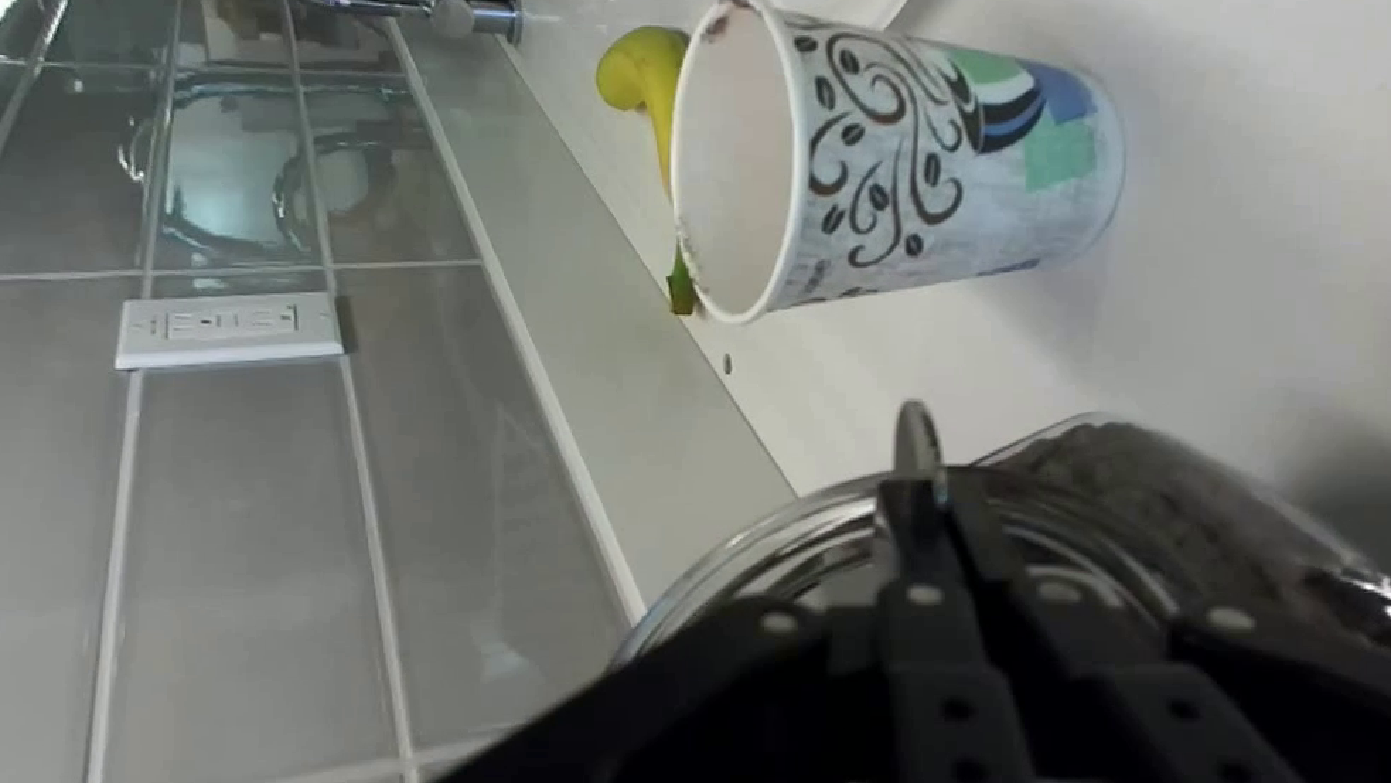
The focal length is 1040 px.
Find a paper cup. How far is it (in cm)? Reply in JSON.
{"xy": [896, 160], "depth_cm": 26.4}
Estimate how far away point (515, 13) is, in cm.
99.9
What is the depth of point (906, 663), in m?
0.108
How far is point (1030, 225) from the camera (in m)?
0.296
